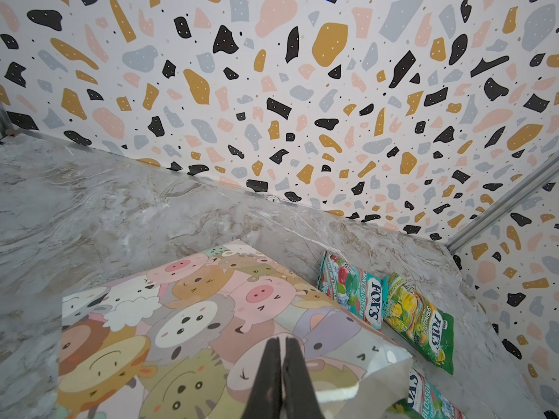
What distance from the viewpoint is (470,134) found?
529 mm

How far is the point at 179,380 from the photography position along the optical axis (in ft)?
0.487

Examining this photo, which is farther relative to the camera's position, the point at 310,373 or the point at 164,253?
the point at 164,253

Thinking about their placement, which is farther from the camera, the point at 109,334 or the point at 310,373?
the point at 109,334

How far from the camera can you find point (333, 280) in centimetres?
44.8

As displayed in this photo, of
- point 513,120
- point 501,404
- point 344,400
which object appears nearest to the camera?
point 344,400

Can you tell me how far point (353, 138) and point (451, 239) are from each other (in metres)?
0.518

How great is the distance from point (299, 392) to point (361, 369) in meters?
0.088

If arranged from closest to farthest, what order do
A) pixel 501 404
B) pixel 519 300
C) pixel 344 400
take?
pixel 344 400 < pixel 501 404 < pixel 519 300

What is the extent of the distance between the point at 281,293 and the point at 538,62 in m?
0.627

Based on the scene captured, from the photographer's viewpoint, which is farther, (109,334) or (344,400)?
(109,334)

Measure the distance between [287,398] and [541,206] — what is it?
0.843 m

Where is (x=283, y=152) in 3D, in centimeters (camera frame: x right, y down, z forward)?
(1.0, -12.4, 56.0)

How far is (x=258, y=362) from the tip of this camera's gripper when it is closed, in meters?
0.072

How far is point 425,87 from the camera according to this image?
0.468 m

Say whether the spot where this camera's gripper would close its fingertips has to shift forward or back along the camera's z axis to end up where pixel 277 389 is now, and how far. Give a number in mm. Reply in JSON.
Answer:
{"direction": "back", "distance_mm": 24}

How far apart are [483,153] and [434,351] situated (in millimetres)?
448

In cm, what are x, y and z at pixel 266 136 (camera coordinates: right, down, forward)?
(-2.9, -15.2, 53.4)

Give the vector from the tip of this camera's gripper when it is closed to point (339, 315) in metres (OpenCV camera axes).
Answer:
(0.045, 0.023, 0.088)

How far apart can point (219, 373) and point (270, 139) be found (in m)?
0.462

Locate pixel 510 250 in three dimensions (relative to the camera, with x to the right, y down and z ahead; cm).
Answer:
(63.4, 10.4, 61.7)

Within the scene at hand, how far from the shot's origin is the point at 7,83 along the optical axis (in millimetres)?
460

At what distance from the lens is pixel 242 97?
1.580 ft

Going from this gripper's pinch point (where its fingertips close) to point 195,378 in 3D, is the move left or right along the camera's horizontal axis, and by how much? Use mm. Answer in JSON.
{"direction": "left", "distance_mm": 56}

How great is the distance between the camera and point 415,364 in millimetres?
425

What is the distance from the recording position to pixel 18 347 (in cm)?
27.8

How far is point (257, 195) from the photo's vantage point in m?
0.616
